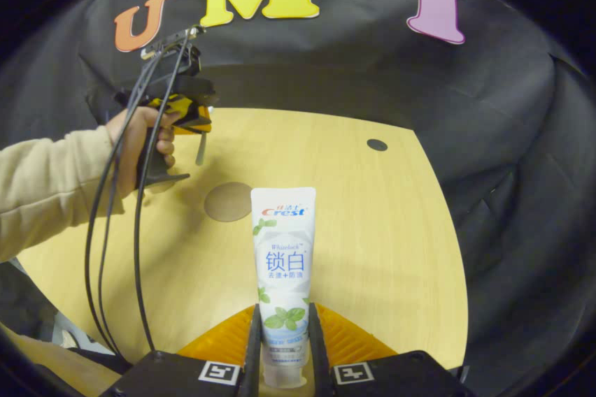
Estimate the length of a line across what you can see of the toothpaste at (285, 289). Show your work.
Real size ≈ 3.0 cm
Opposite edges: (257, 289), (310, 289)
Apparent size = 310 - 257 = 53 px
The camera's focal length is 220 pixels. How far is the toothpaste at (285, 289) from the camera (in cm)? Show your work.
Distance = focal length * real size / apparent size = 220 * 3.0 / 53 = 12.5 cm
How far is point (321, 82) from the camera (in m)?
0.495
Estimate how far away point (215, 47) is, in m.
0.455
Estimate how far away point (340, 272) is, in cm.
30.7
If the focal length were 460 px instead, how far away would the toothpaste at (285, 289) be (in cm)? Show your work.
Distance = focal length * real size / apparent size = 460 * 3.0 / 53 = 26.0 cm
